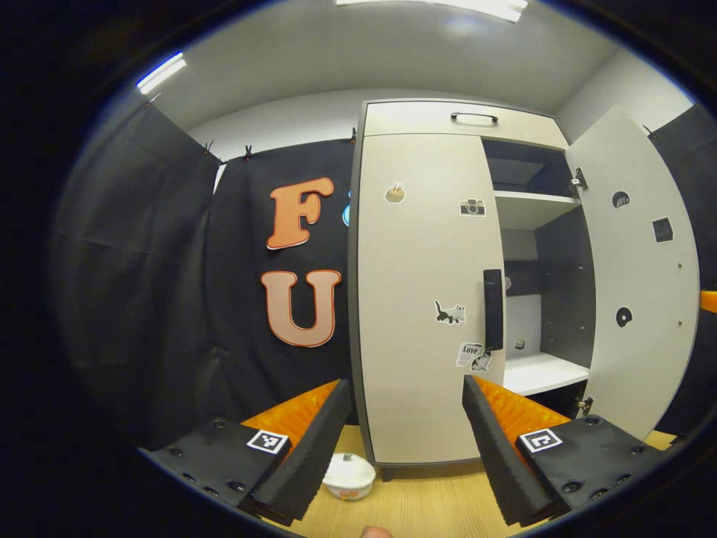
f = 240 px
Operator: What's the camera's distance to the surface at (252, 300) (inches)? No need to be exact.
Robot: About 37 in.
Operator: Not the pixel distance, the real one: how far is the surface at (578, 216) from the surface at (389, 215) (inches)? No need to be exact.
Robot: About 19 in.
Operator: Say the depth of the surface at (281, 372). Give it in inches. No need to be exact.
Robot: About 35 in.
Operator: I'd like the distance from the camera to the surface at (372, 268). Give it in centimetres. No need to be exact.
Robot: About 41 cm.
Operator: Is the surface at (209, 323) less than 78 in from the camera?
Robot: Yes.
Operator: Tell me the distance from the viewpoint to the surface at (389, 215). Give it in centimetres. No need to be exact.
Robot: About 42 cm.
